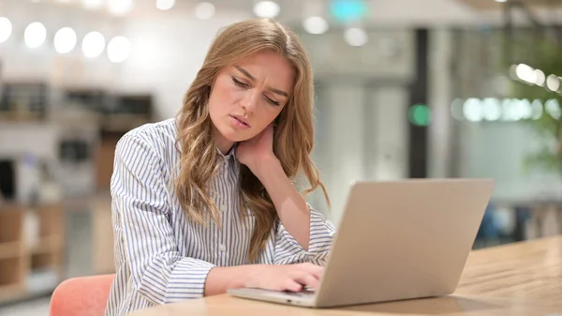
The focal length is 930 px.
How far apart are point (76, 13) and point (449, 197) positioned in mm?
10036

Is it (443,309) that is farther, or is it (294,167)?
(294,167)

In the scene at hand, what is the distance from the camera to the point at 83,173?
10.3 m

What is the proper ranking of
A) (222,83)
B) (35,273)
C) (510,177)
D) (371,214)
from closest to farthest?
(371,214) → (222,83) → (35,273) → (510,177)

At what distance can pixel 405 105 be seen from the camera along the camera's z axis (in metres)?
11.9

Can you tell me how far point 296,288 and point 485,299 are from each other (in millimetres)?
391

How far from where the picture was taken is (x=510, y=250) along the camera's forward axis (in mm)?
2873

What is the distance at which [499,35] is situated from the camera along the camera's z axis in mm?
11453

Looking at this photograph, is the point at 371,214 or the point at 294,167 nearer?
the point at 371,214

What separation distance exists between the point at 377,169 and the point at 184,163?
10270 millimetres

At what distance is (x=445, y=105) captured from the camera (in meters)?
11.8

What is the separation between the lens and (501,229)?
10.9 metres

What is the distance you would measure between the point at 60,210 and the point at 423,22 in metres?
5.30

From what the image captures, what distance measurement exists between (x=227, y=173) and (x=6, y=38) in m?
8.20

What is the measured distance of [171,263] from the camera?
1.78m

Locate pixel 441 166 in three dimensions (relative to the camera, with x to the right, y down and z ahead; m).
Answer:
(2.05, 0.11, 11.84)

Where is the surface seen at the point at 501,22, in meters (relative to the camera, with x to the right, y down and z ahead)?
(2.65, -1.62, 11.16)

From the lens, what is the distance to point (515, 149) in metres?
11.5

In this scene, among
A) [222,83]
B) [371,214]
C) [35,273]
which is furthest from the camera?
[35,273]

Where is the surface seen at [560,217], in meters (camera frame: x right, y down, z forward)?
(2.96, 0.62, 9.84)

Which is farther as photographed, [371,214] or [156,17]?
[156,17]

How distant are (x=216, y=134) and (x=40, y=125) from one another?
755 centimetres

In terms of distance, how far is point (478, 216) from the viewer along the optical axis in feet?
5.70
